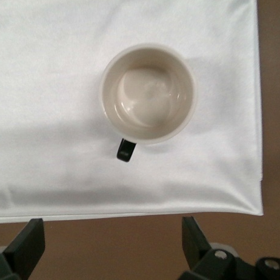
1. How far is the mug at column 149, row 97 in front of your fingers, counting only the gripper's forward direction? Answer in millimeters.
156 millimeters
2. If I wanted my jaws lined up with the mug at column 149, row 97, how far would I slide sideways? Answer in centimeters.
right by 3.9 centimeters
